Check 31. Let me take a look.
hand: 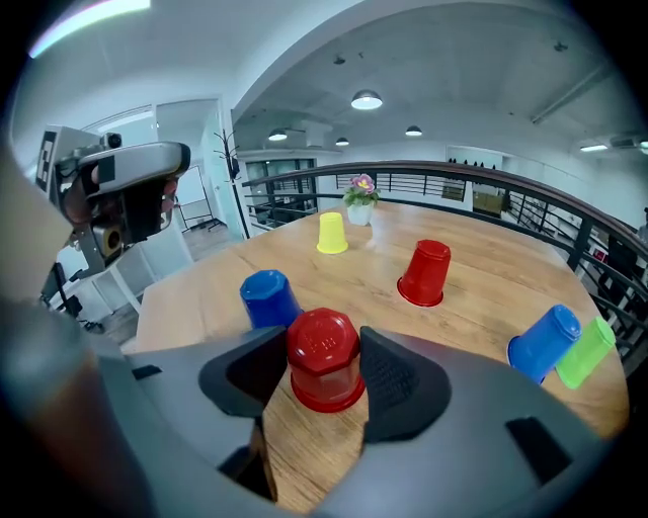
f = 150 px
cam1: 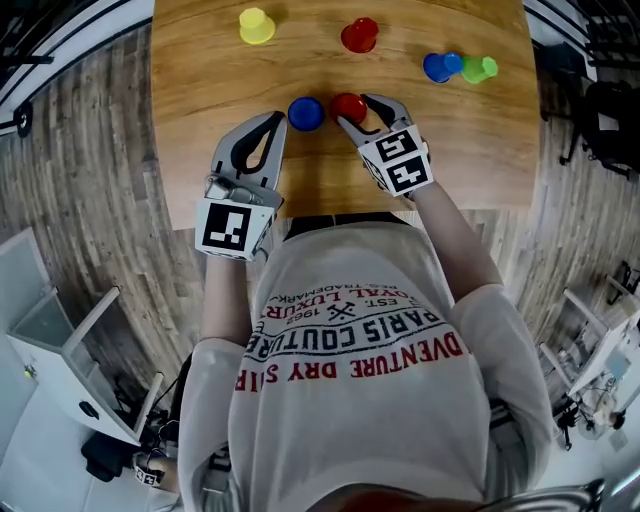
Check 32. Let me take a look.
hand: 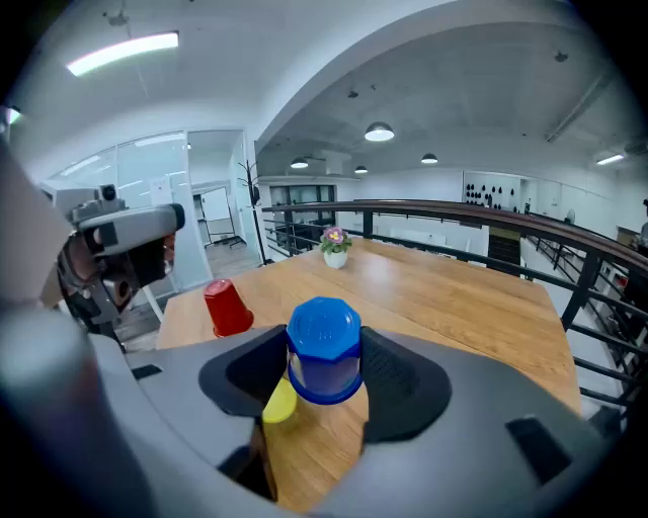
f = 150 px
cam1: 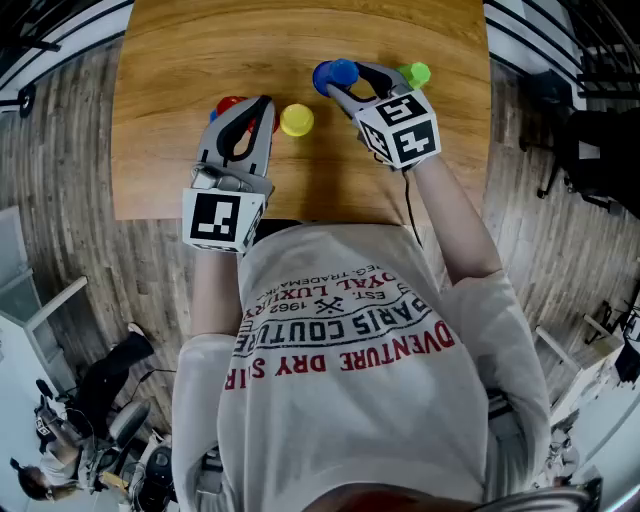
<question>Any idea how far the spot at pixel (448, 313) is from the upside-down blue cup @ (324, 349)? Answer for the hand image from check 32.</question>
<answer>My estimate is 14.7 inches.</answer>
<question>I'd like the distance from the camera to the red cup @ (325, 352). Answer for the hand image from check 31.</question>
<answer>Its depth is about 3.1 inches.</answer>
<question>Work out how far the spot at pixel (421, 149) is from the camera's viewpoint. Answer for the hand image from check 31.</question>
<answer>Looks like 156.2 inches.</answer>
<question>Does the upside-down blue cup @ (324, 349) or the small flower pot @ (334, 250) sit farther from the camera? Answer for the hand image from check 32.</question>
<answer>I'd go with the small flower pot.</answer>
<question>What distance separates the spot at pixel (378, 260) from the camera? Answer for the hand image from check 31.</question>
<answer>It's about 11.7 inches away.</answer>
